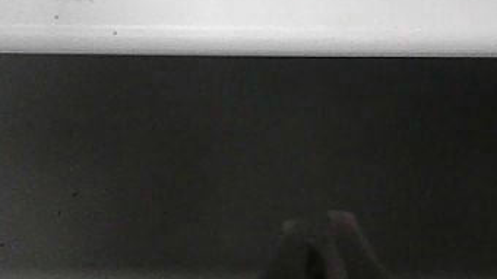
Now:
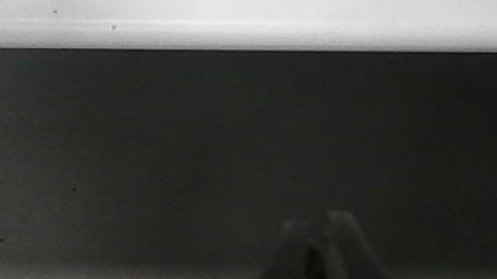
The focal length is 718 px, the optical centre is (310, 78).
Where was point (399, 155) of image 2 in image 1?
[400, 160]
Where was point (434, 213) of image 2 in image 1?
[435, 218]
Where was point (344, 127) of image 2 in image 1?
[344, 132]
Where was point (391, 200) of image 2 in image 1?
[391, 205]
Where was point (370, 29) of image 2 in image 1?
[372, 35]
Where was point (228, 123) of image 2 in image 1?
[228, 128]
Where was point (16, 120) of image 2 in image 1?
[16, 124]
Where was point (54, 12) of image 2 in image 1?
[56, 18]
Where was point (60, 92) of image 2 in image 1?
[60, 97]
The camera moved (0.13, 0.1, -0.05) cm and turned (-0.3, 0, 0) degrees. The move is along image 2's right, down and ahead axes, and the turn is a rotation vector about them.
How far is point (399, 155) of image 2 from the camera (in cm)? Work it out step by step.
Same point in image 1: (400, 160)
Lens distortion: small
With the camera's turn undone = (400, 160) rotated by (0.3, 0, 0) degrees = (400, 156)
Shift in x = 400 − 399 = 1 px, too small to triangulate
Estimated depth ≈ 115.1 cm
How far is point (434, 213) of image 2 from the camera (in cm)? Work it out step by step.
Same point in image 1: (435, 218)
Lens distortion: small
With the camera's turn undone = (435, 218) rotated by (0.3, 0, 0) degrees = (435, 214)
Shift in x = 435 − 434 = 1 px, too small to triangulate
Estimated depth ≈ 112.2 cm
